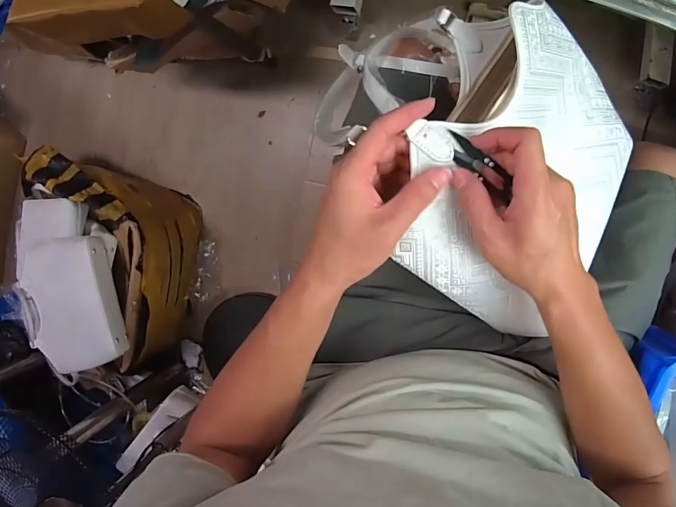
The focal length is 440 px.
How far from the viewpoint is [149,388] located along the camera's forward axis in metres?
1.15

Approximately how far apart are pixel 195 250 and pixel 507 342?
960 mm

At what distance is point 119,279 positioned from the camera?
3.290ft

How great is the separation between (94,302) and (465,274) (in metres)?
0.85

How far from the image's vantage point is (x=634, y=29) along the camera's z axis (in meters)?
0.77

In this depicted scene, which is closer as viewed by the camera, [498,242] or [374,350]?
[498,242]

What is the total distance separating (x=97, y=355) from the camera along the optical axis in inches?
35.76

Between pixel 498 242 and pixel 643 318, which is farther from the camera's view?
pixel 643 318

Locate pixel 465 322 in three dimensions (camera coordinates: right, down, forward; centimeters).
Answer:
(13.5, 7.5, 45.1)

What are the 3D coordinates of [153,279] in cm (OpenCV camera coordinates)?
(-45.0, 6.9, 100.1)

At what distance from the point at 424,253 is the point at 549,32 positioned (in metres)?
0.26

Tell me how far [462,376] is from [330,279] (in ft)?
0.49

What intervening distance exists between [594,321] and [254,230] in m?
0.99

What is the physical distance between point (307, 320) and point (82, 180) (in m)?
0.90

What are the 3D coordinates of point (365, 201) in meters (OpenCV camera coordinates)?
(0.020, -0.038, 0.320)

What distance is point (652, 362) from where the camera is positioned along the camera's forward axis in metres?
0.43

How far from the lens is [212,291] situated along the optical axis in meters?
1.18

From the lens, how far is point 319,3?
3.235 feet

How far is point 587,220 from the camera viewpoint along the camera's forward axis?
1.384ft

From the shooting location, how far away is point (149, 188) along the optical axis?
107.2 centimetres
